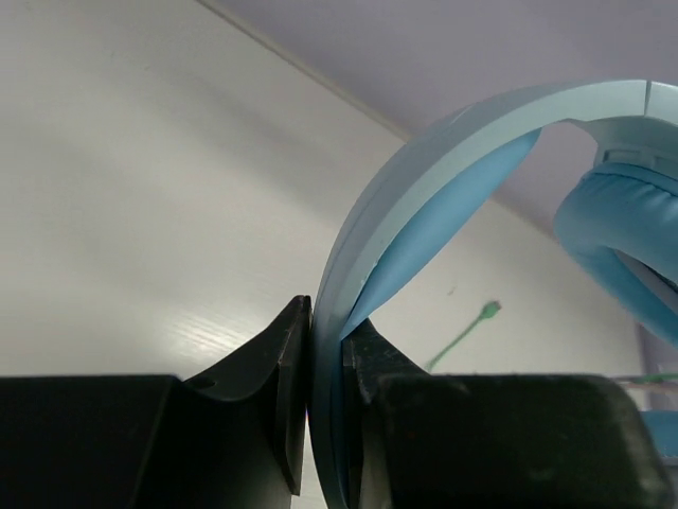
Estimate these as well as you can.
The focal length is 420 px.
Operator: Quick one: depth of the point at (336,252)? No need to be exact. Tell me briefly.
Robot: The depth of the point at (336,252) is 5 inches.
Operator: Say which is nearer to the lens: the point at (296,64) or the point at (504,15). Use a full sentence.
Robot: Of the point at (296,64) and the point at (504,15), the lower depth value goes to the point at (504,15).
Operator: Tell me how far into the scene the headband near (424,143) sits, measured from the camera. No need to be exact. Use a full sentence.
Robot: Seen from the camera, the headband near (424,143) lies at a depth of 5 inches.
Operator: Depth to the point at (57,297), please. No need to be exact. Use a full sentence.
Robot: Seen from the camera, the point at (57,297) lies at a depth of 12 inches.
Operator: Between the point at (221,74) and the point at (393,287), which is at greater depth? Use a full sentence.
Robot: Looking at the point at (221,74) and the point at (393,287), the one further back is the point at (221,74).
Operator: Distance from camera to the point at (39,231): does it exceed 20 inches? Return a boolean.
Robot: False
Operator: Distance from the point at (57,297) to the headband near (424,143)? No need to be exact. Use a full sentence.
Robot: In the real scene, the headband near (424,143) and the point at (57,297) are separated by 12 inches, point to point.
